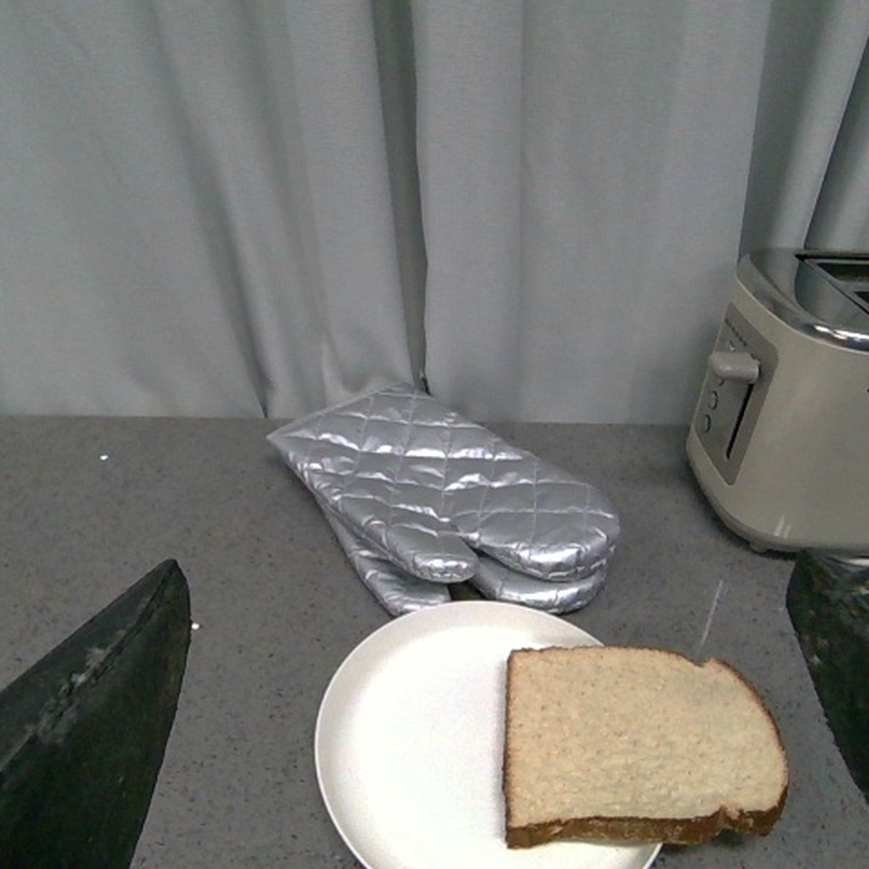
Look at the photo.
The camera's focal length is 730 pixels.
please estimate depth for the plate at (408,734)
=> Depth: 40.4 centimeters.
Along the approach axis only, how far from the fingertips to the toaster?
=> 32.1 centimeters along the approach axis.
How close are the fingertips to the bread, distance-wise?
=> Estimated at 32.3 centimeters.
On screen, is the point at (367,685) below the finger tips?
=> Yes.
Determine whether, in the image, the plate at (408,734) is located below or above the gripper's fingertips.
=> In the image, the plate at (408,734) is below the gripper's fingertips.
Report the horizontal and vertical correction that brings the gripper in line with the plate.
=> 1.1 centimeters to the left and 27.5 centimeters down to line up with the plate.
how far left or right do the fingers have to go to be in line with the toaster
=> It comes to 26.3 centimeters to the right.
